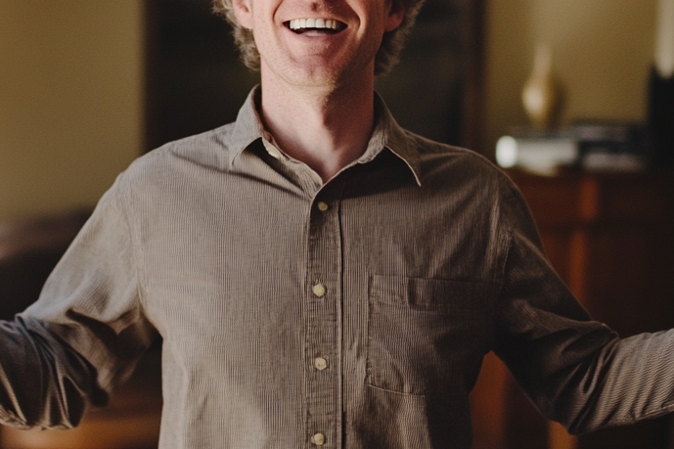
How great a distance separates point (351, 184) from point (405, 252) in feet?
0.36

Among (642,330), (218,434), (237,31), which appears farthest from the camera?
(642,330)

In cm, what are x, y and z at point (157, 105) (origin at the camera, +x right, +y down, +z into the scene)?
(-77, -51, 463)

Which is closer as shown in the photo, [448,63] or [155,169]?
[155,169]

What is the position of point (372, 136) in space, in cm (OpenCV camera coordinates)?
(4, -11, 137)

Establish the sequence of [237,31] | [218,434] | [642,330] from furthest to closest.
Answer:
1. [642,330]
2. [237,31]
3. [218,434]

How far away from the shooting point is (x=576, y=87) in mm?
4715

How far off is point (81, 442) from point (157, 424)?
11.5 inches

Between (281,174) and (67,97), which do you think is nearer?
(281,174)

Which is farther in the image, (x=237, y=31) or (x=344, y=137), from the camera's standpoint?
(x=237, y=31)

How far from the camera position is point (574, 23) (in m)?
4.70

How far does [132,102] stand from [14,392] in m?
3.49

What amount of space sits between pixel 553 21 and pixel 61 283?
3666 mm

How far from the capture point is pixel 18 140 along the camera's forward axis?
4653 mm

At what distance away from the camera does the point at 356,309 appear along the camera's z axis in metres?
1.29

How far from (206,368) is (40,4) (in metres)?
3.68

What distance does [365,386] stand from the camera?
1272 millimetres

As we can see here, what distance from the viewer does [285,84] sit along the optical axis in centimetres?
135

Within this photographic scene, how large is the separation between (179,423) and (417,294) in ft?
1.06

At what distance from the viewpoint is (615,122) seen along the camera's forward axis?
439 cm

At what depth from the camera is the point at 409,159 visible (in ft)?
4.45

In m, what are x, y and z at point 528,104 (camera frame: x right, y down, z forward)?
(0.80, -0.50, 4.53)

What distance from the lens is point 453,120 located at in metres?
4.69
